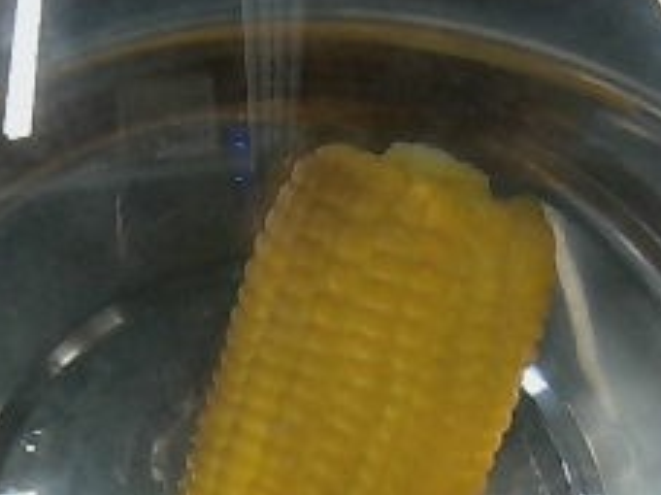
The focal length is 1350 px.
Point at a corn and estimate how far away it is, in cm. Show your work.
Position in the image: (388, 318)
Opposite edges: (214, 389), (484, 479)
Span in pixels = sqrt((484 - 214)**2 + (479 - 389)**2) = 285 px
Actual span ~ 4.8 cm
Depth = focal length * actual span / span in pixels = 1350 * 4.8 / 285 = 22.7 cm
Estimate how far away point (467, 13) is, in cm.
18.1
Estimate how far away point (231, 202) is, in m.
0.237
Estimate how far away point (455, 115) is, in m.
0.203
